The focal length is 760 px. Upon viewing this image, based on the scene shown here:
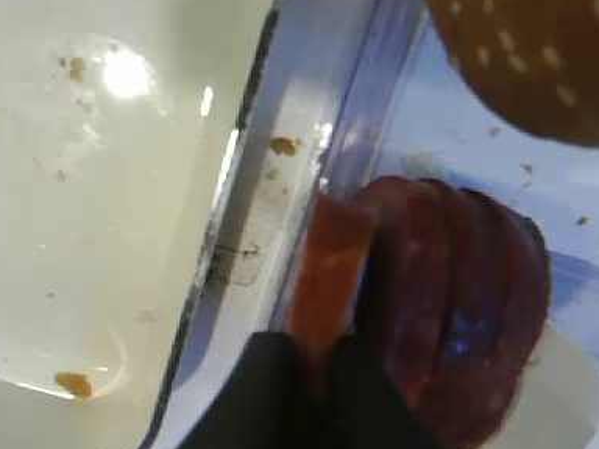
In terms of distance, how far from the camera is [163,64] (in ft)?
0.596

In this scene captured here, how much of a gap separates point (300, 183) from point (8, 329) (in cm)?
9.3

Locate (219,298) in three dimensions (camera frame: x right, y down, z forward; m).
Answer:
(-0.022, 0.020, 0.212)

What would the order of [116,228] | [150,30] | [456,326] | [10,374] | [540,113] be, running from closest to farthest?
[540,113] → [456,326] → [150,30] → [116,228] → [10,374]

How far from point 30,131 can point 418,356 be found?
11.2 cm

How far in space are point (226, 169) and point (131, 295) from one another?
59 mm

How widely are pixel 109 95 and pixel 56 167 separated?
24 millimetres

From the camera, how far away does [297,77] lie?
7.24 inches

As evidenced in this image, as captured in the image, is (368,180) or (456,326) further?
(368,180)

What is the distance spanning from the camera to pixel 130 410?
218 mm

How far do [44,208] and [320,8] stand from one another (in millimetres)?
88

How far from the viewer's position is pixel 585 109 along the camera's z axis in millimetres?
94

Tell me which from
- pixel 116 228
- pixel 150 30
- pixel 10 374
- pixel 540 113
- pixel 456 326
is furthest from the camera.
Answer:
pixel 10 374

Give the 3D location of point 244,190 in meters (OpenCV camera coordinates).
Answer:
(-0.014, -0.009, 0.197)

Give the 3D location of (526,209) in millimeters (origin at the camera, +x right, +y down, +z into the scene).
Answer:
(58, -4, 196)

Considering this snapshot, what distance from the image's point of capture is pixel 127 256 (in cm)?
20.5

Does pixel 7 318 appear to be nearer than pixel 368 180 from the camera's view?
No

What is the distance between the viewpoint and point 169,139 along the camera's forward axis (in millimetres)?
190

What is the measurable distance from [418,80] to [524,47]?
8.8 centimetres

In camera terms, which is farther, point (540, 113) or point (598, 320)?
point (598, 320)

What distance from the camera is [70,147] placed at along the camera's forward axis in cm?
19.2

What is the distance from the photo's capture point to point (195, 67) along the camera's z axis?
0.182 metres

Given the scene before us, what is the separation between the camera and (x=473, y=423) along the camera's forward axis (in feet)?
0.502
